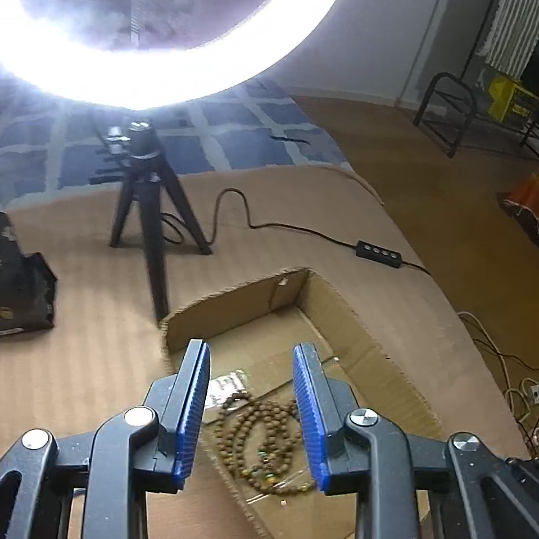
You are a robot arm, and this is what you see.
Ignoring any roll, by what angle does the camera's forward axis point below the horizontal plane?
Approximately 48 deg.
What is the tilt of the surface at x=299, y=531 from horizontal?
Approximately 2 deg.
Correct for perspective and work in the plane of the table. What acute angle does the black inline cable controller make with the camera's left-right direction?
Approximately 11 deg.
